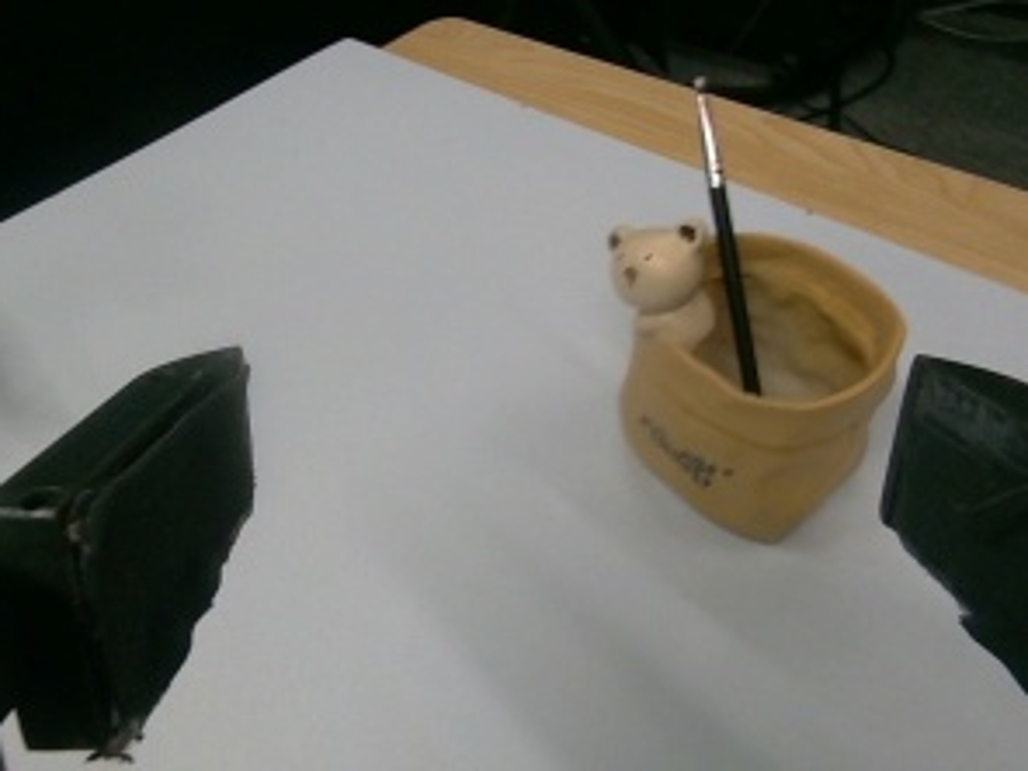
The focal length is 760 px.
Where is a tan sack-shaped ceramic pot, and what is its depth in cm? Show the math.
Pixel: (755, 453)
Edge pixels: (677, 489), (848, 269)
Size in pixels = sqrt((848 - 677)**2 + (489 - 269)**2) = 279 px
Physical size ~ 9.0 cm
Depth = focal length * physical size / size in pixels = 760 * 9.0 / 279 = 24.5 cm
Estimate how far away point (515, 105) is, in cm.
48.6
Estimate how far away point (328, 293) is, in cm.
38.8
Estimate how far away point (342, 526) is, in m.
0.292
